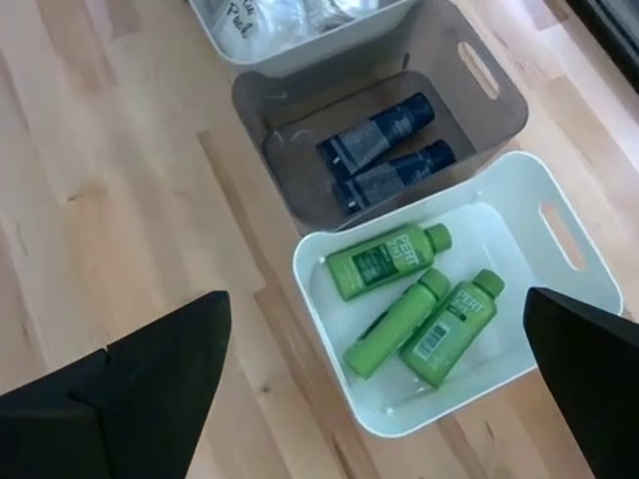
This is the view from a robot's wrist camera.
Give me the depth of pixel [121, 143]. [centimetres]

40.9

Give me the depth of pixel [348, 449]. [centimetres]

33.6

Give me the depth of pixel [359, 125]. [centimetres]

39.2

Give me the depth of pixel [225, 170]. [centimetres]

40.1

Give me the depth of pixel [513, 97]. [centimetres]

33.5

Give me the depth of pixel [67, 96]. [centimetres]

42.3

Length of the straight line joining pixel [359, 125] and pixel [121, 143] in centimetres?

21.3

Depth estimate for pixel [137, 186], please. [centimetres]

39.7

